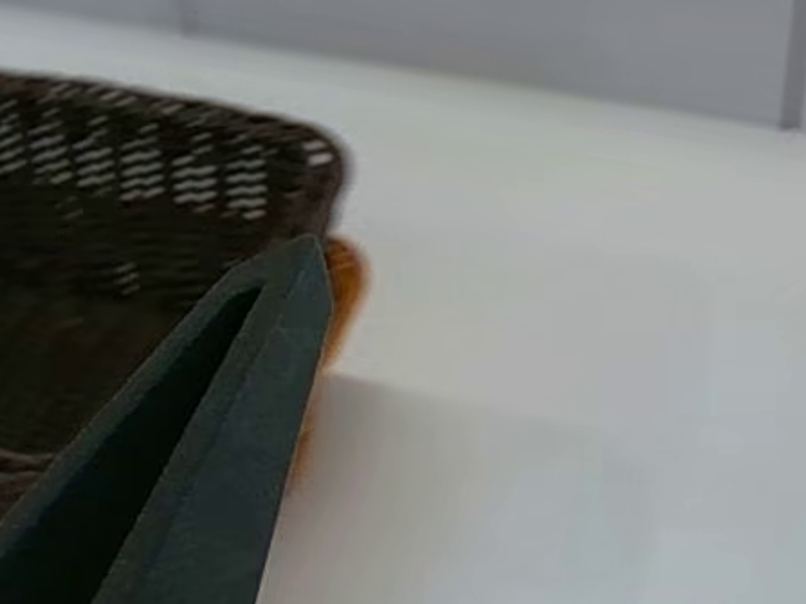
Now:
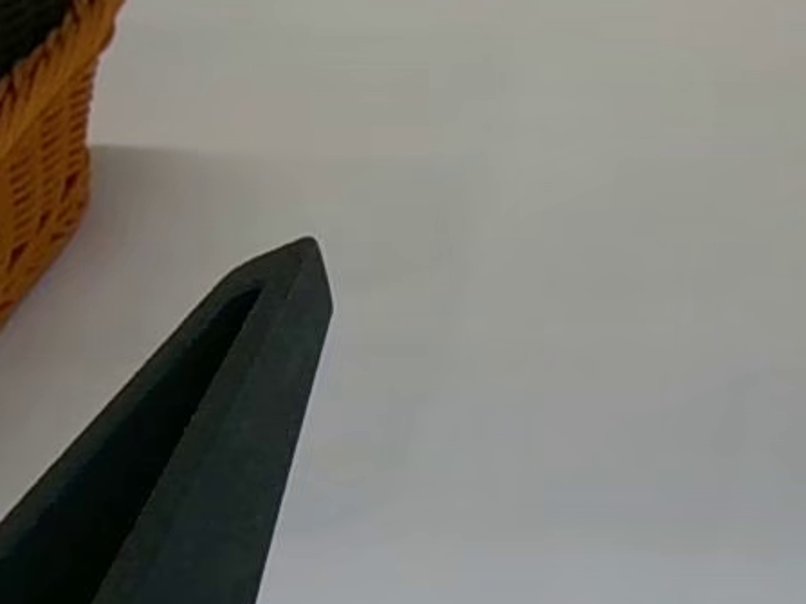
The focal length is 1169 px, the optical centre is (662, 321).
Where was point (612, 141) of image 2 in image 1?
[804, 440]
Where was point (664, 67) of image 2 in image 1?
out of view
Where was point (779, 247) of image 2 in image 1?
out of view
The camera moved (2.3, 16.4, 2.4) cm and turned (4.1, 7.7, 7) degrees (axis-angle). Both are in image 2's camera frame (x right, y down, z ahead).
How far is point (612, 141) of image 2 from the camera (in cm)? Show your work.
Same point in image 1: (804, 440)
Lens distortion: small
With the camera's turn undone = (804, 440) rotated by (-4.1, -7.7, -7) degrees = (666, 515)
Parallax in y = 515 − 141 = 374 px
Pixels from centre = 515 − 321 = 194 px
Depth = (focal length × move down − pixels from centre × move ahead) / parallax = (1169 × 16.4 − 194 × 2.4) / 374 = (19171.6 − 465.6) / 374 = 18706 / 374 = 50.0 cm
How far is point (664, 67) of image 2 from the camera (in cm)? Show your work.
Same point in image 1: out of view, so can't triangulate
Depth ≈ 54.8 cm
